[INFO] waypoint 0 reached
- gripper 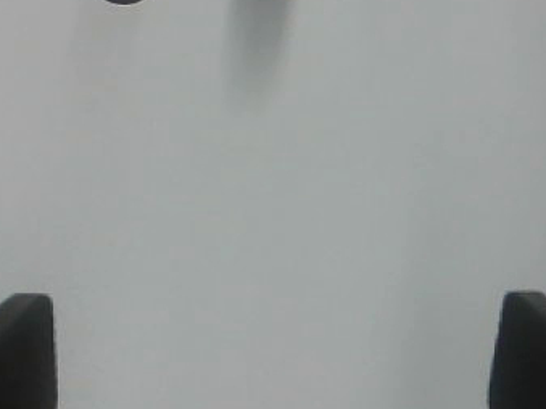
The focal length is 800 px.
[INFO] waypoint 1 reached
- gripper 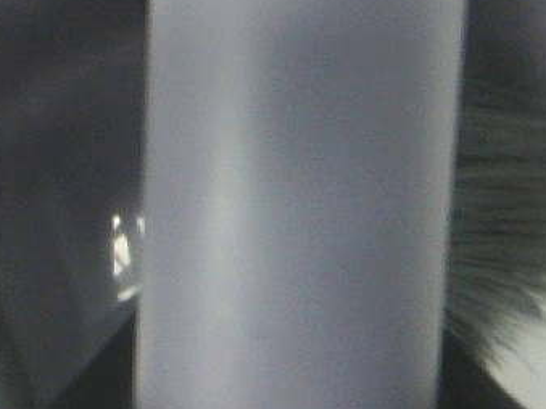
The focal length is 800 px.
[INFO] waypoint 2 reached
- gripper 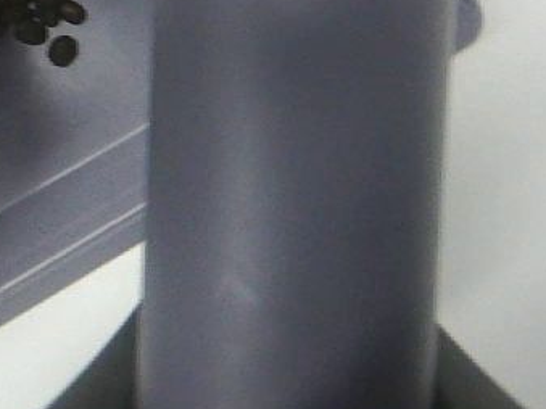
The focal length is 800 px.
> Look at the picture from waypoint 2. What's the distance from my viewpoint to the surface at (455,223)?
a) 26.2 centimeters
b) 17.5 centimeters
a
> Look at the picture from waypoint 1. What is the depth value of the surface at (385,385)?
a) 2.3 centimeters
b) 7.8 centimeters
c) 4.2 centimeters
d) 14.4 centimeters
b
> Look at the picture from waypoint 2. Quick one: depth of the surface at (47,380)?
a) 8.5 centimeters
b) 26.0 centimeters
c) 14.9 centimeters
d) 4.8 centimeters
b
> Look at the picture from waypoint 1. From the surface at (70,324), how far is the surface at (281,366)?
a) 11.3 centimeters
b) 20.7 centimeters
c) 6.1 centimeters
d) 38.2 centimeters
a
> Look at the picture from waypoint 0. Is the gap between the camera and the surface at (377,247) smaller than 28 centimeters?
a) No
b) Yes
a
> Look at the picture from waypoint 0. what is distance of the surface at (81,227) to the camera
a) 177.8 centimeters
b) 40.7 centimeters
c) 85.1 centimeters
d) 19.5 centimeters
b
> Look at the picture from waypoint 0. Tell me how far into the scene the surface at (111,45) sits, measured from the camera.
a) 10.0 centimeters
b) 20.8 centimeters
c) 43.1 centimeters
c
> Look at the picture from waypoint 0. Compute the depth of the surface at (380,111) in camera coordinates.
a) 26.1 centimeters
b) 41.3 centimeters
b
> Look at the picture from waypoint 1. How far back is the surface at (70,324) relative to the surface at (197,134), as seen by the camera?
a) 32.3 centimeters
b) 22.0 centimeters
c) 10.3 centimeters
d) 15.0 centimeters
c
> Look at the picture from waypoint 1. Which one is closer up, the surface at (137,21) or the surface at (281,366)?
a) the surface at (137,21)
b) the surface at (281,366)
b
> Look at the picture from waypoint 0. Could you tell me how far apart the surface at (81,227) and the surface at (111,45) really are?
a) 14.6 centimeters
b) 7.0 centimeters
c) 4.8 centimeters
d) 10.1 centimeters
d
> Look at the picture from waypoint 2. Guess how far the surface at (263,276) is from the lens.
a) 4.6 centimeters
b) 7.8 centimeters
b
